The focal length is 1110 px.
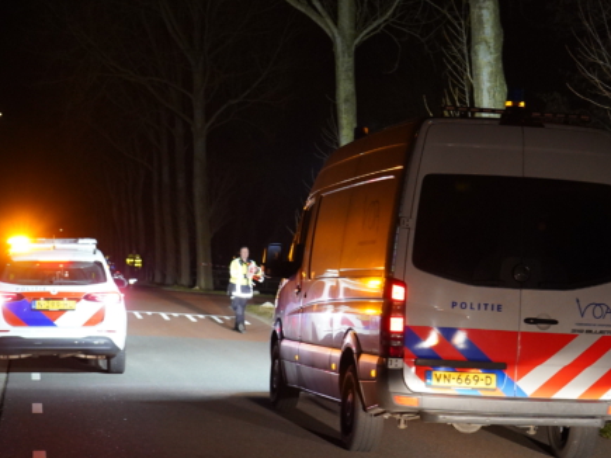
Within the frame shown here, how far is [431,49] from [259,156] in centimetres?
3444

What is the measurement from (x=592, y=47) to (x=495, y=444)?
23.3 feet

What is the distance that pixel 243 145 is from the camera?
55330mm

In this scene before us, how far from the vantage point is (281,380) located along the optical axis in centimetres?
1205

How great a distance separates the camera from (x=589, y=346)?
345 inches

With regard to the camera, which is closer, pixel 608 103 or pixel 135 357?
pixel 135 357

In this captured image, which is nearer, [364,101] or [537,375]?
[537,375]

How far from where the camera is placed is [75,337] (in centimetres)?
1386

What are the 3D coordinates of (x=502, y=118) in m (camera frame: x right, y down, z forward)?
(1.57, -0.88, 8.95)

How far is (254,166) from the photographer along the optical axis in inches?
2312

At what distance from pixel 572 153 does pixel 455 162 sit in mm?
962

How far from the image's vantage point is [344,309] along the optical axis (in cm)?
959

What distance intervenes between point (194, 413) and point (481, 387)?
148 inches

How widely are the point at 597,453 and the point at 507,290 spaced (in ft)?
7.64

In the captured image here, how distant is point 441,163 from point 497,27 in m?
7.67

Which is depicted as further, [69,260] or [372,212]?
[69,260]

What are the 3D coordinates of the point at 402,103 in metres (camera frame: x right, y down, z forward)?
(3.13, -4.07, 36.15)

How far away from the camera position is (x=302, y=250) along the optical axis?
1176 centimetres

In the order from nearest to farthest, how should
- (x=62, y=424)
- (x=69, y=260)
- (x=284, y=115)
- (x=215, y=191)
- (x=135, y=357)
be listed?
(x=62, y=424)
(x=69, y=260)
(x=135, y=357)
(x=284, y=115)
(x=215, y=191)

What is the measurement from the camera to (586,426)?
8.92m

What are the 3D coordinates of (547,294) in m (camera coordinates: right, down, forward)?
(1.87, 0.51, 8.71)

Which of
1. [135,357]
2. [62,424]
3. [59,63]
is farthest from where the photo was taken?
[59,63]

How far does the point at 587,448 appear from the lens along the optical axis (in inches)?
371
